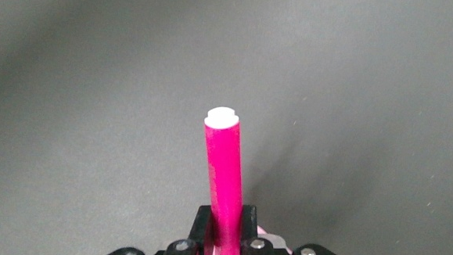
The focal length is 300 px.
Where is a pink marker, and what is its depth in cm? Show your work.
Pixel: (221, 122)
Edges: (211, 206), (242, 204)
Apparent span = sqrt((242 - 211)^2 + (206 - 204)^2) = 31 px
Actual span: about 1.4 cm
Distance = focal length * actual span / apparent span = 300 * 1.4 / 31 = 13.5 cm
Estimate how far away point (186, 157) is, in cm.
28.7
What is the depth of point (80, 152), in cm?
27.9
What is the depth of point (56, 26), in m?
0.30
